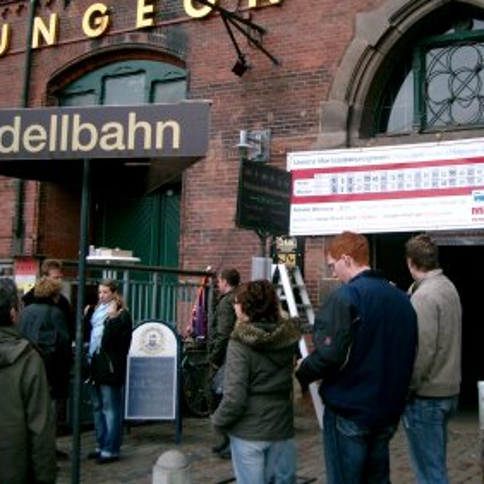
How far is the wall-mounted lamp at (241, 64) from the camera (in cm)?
1116.4
